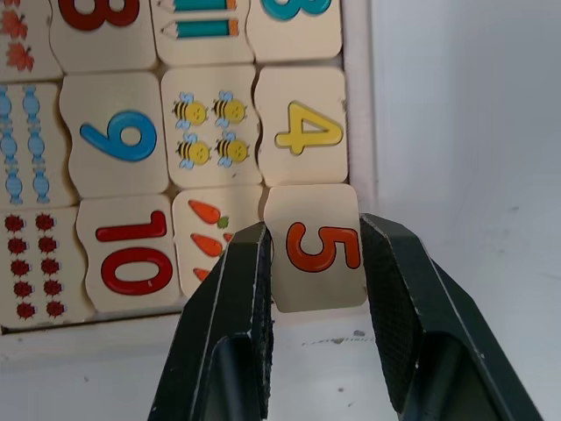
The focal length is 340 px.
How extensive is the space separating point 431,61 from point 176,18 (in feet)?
0.262

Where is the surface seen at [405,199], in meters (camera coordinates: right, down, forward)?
(0.041, -0.003, 0.117)

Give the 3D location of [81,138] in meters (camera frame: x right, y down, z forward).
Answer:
(-0.058, -0.020, 0.099)

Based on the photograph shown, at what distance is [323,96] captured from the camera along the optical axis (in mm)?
105

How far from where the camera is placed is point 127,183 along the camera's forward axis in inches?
4.04

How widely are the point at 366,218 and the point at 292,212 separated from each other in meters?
0.021

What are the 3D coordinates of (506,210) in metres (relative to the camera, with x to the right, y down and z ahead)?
(0.080, 0.001, 0.123)

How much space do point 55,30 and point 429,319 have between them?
11.7 centimetres

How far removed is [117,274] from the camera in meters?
0.106

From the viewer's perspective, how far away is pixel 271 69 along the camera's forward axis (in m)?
0.102

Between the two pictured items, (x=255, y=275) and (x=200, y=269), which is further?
(x=200, y=269)

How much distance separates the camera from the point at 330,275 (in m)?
0.094

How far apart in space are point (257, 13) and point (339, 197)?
0.190ft

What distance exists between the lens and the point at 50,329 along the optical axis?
0.109 m

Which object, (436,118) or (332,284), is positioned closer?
(332,284)

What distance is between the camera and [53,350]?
111 millimetres

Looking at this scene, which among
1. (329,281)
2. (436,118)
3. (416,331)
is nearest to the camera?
(416,331)

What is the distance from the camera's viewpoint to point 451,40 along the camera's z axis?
0.111 meters

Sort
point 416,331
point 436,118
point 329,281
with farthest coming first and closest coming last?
point 436,118 > point 329,281 > point 416,331

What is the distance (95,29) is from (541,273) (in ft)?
0.558

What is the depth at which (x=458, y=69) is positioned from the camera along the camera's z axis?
0.372 feet

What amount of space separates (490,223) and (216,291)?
104 mm
